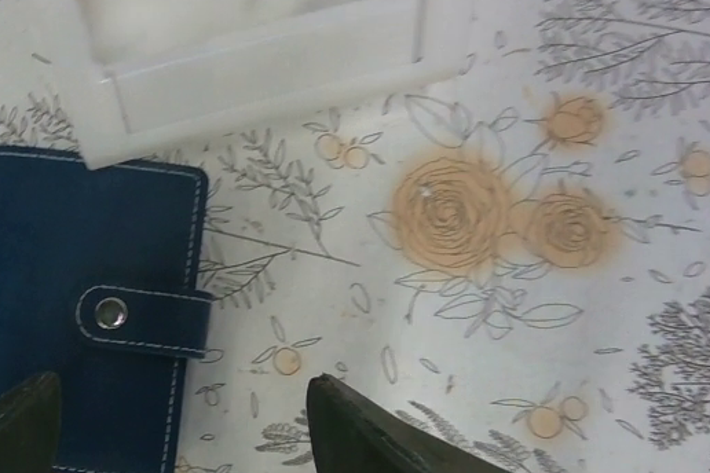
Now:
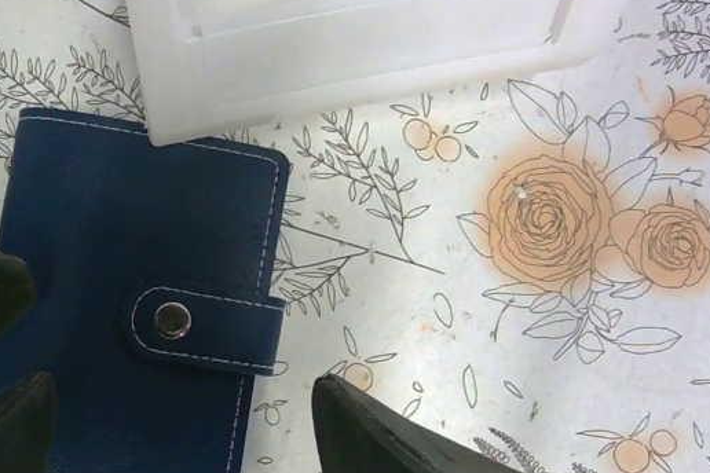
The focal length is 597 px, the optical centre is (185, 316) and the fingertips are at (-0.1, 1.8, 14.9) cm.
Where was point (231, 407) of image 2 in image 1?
[167, 387]
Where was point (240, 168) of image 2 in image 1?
[165, 184]
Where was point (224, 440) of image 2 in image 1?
[163, 416]
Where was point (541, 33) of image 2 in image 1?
[408, 53]
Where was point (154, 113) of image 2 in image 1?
[83, 142]
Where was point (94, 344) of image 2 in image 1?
[47, 337]
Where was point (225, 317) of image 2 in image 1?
[157, 309]
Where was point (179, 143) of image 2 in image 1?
[110, 166]
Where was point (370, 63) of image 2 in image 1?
[262, 89]
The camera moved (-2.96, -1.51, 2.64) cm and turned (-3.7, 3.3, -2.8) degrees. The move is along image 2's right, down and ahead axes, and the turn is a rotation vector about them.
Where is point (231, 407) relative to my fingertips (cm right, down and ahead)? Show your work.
Same point in image 1: (167, 387)
Lens distortion: small
Without the rotation = (167, 387) rotated by (3.7, -3.3, 2.8) degrees = (130, 347)
Disparity in x = 130 − 231 = -101 px
Pixels from centre = 130 − 185 = -55 px
Depth = (focal length × move right − pixels from centre × move ahead) / disparity = (597 × (-2.96) − (-55) × 2.64) / (-101) = (-1767.12 − (-145.2)) / (-101) = -1621.92 / (-101) = 16.1 cm
Right of the camera = (x − centre x) × depth / focal length = (231 − 185) × 16.1 / 597 = 1.2 cm
Down from the camera = (y − centre y) × depth / focal length = (407 − 316) × 16.1 / 597 = 2.5 cm
From the fingertips = (right, down, depth) − fingertips = (1.2, 2.5, 16.1) − (-0.1, 1.8, 14.9) = (1.3, 0.7, 1.2) cm
Would the fingertips close on that exact spot? maybe
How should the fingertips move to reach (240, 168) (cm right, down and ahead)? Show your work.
Same point in image 1: (165, 184)
Lens distortion: small
Without the rotation = (165, 184) rotated by (3.7, -3.3, 2.8) degrees = (137, 141)
Disparity in x = 137 − 240 = -103 px
Pixels from centre = 137 − 185 = -48 px
Depth = (focal length × move right − pixels from centre × move ahead) / disparity = (597 × (-2.96) − (-48) × 2.64) / (-103) = (-1767.12 − (-126.72)) / (-103) = -1640.4 / (-103) = 15.9 cm
Right of the camera = (x − centre x) × depth / focal length = (240 − 185) × 15.9 / 597 = 1.5 cm
Down from the camera = (y − centre y) × depth / focal length = (168 − 316) × 15.9 / 597 = -3.9 cm
From the fingertips = (right, down, depth) − fingertips = (1.5, -3.9, 15.9) − (-0.1, 1.8, 14.9) = (1.6, -5.7, 1.0) cm
Would the fingertips close on that exact spot? no
